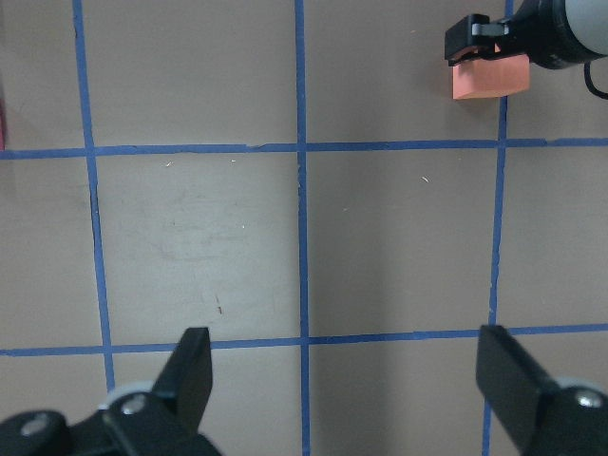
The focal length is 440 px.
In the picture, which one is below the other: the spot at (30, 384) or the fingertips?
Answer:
the spot at (30, 384)
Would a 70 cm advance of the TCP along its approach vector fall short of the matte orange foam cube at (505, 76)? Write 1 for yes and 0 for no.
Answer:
0
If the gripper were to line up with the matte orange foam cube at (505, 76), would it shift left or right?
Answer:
right
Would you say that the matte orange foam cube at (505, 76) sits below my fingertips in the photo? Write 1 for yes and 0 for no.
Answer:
0
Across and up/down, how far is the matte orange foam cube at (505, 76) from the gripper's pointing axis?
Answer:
right by 18.1 cm, up by 12.8 cm
